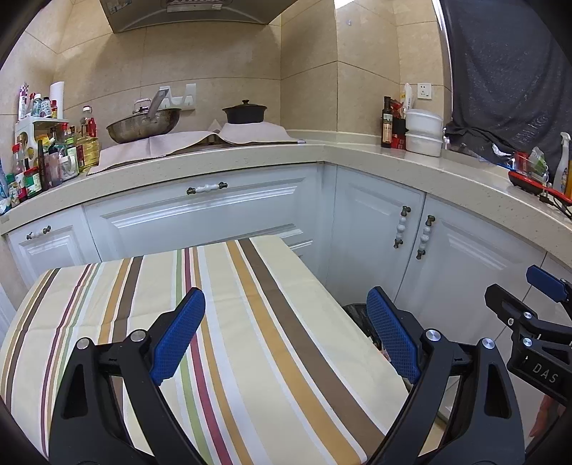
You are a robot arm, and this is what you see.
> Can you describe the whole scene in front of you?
I'm looking at a kitchen with a table in the foreground, covered by a cloth with stripes in several colours. Behind it, a pale counter with white cabinets below runs along the walls, holding bottles, a wok, a lidded pot and white containers. A range hood hangs above, and dark sheeting covers part of the right side.
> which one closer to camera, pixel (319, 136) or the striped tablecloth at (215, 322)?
The striped tablecloth at (215, 322).
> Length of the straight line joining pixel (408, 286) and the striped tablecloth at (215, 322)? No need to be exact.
About 521 millimeters.
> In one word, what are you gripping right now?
Nothing
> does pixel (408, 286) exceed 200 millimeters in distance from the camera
Yep.
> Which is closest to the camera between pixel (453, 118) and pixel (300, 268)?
Pixel (300, 268).
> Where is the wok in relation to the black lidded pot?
The wok is to the left of the black lidded pot, on the same counter.
